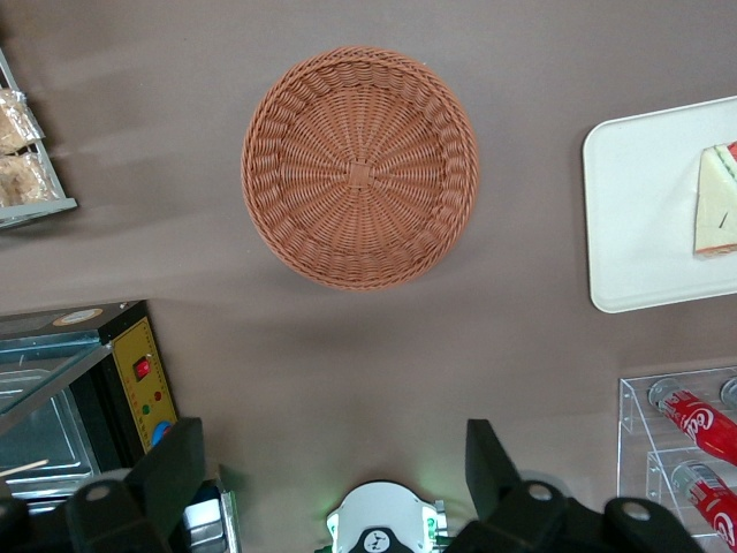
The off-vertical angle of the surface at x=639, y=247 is 90°.
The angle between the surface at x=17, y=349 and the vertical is 67°.
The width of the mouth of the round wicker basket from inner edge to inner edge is 27.5 cm.
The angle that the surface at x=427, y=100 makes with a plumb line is 30°.
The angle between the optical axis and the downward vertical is 16°.
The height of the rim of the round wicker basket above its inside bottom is 4.8 cm.
